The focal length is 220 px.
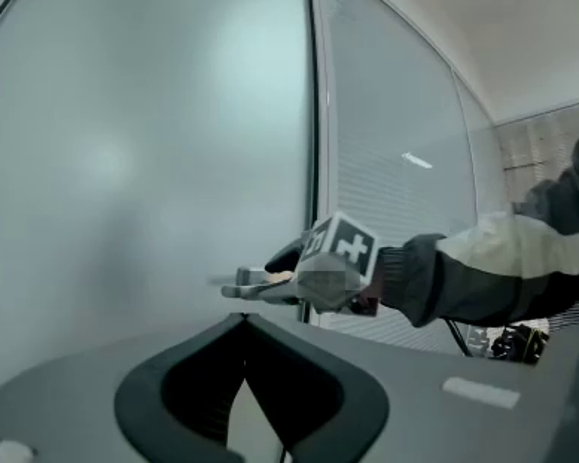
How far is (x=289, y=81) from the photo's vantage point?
0.505 m

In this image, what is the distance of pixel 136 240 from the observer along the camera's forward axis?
0.341m

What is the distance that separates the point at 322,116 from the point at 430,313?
0.470 meters

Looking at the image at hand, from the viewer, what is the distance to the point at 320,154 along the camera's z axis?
1.697 ft

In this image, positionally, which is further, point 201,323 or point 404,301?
point 201,323

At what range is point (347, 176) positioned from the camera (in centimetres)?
57.9

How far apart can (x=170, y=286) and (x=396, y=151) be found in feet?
2.522

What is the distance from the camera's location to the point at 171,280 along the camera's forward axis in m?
0.379

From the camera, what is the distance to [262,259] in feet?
1.565

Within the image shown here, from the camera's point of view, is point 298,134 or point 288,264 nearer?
point 288,264

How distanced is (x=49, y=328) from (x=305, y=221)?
1.896 feet

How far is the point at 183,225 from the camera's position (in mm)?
387

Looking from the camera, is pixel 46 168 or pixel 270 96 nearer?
pixel 46 168

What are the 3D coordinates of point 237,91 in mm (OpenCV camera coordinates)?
(-106, -312, 434)

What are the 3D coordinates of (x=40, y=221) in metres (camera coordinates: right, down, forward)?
(-0.421, -0.008, 0.242)

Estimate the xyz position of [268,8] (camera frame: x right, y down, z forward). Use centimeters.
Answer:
(-2.7, -64.0, 47.1)

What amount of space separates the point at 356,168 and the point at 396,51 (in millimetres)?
696

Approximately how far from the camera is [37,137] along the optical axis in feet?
0.734

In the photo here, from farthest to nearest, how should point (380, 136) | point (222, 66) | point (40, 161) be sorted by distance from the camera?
point (380, 136)
point (222, 66)
point (40, 161)

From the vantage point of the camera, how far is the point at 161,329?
1.211ft

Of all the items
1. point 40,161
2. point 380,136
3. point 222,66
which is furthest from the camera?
point 380,136

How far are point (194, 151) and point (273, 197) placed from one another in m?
0.194

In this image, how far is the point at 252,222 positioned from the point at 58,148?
40.8 cm
